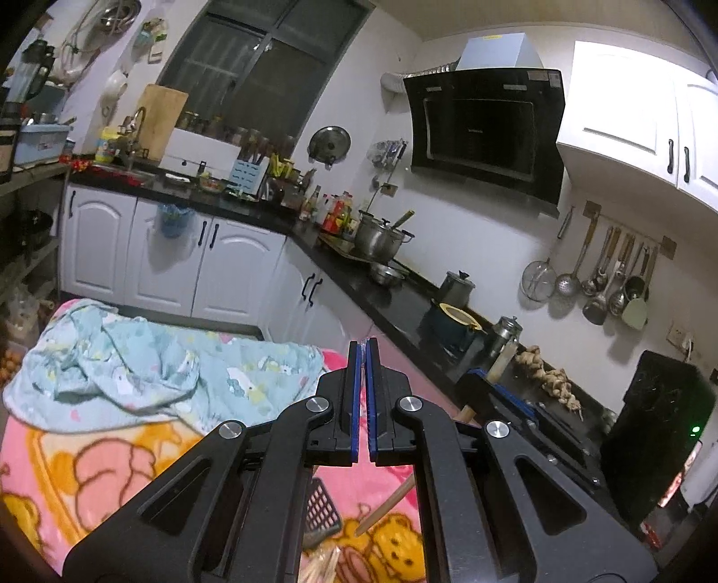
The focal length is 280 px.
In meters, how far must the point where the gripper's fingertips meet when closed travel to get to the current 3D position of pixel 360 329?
0.735

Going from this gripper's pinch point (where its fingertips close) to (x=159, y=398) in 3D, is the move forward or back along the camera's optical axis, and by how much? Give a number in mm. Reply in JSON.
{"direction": "forward", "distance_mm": 206}

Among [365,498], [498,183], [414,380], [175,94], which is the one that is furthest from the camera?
[175,94]

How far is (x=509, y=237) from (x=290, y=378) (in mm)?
1021

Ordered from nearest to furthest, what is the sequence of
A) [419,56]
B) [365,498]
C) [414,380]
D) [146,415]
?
1. [146,415]
2. [365,498]
3. [414,380]
4. [419,56]

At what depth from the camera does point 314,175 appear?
6.116 ft

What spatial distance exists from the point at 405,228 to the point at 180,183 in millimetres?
1343

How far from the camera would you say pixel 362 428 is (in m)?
0.549

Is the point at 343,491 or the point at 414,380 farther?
the point at 414,380

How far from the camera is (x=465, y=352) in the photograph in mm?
739

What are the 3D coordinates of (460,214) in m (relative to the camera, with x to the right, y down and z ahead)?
(0.506, -0.356, 1.283)

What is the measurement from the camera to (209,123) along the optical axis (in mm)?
1381

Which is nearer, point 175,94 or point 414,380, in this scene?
point 414,380

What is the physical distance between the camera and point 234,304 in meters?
1.440

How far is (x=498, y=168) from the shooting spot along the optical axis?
100.3 cm

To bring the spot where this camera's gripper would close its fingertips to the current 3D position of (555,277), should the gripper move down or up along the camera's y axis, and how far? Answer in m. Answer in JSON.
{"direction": "up", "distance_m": 0.064}

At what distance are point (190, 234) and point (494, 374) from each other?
136.9cm

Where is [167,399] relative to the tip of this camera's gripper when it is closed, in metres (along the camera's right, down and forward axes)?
(-0.317, 0.154, 0.219)

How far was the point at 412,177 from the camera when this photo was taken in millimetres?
1582

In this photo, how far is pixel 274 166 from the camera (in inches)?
64.89

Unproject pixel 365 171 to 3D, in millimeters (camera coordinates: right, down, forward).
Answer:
(54, -840, 1926)

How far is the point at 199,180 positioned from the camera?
138.1 centimetres

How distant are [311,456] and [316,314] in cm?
103.5

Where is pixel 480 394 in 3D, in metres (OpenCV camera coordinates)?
(0.067, 0.060, 0.133)

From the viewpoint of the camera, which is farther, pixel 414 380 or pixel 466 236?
pixel 466 236

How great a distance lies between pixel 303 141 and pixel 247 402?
177.8cm

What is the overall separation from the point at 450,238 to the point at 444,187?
307 millimetres
